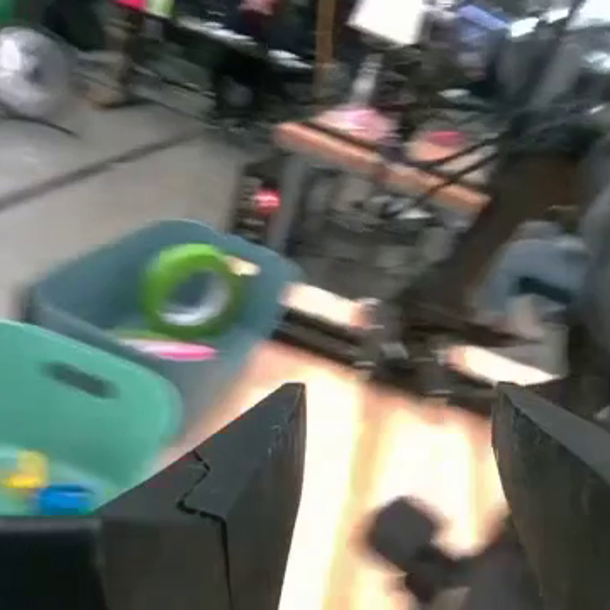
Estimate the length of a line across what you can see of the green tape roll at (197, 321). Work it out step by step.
Real size ≈ 12.0 cm
Edges: (141, 291), (241, 291)
Size in the image = 241 - 141 = 100 px
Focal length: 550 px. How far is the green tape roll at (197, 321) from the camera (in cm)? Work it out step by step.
Distance = focal length · real size / size in the image = 550 · 12.0 / 100 = 66.0 cm
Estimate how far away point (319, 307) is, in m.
0.846
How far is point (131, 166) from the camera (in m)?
3.302
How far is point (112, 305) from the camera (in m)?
0.610
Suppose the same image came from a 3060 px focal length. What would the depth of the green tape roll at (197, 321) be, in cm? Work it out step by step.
Distance = focal length · real size / size in the image = 3060 · 12.0 / 100 = 367.2 cm
